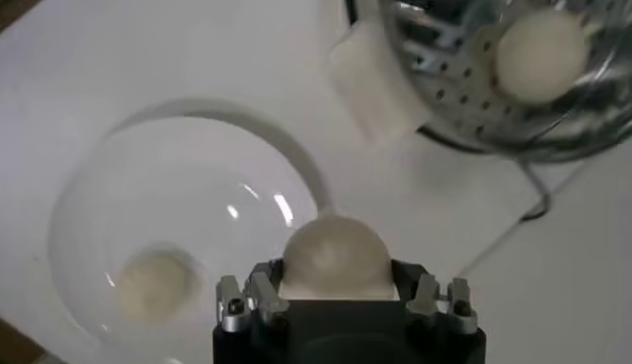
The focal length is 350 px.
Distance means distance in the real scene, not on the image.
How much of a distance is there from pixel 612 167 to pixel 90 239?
0.75 metres

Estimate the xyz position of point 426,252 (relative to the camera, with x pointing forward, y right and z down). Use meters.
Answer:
(0.501, 0.162, 0.104)

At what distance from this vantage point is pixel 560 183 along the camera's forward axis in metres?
0.53

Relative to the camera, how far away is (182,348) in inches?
17.69

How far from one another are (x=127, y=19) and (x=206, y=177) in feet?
0.62

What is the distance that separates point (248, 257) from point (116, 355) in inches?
8.14

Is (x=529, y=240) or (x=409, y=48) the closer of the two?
(x=409, y=48)

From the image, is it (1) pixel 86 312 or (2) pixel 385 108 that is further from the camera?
(1) pixel 86 312

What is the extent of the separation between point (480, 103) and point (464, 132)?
3.2 cm

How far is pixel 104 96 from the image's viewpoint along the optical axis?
383mm

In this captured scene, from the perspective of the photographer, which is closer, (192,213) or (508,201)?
(192,213)

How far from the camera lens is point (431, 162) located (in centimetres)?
47.6

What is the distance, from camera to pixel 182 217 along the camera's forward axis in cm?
41.8

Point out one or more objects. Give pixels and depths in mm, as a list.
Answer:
- steamer (458,94): 312 mm

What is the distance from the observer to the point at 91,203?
389 mm

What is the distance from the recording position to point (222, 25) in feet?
1.29

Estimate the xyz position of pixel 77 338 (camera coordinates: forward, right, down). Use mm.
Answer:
(424, -295, 193)

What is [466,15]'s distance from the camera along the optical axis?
30.0 centimetres
